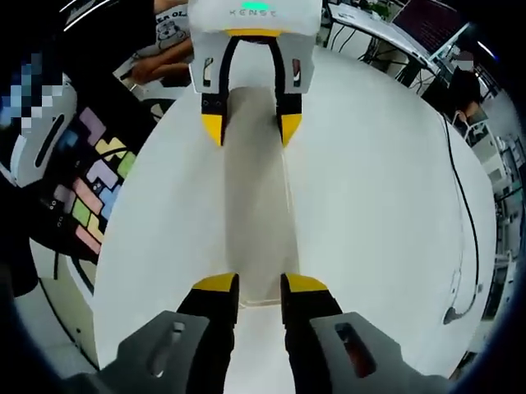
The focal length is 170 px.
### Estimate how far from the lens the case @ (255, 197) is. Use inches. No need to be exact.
5 inches

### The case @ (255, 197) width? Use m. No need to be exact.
0.05 meters

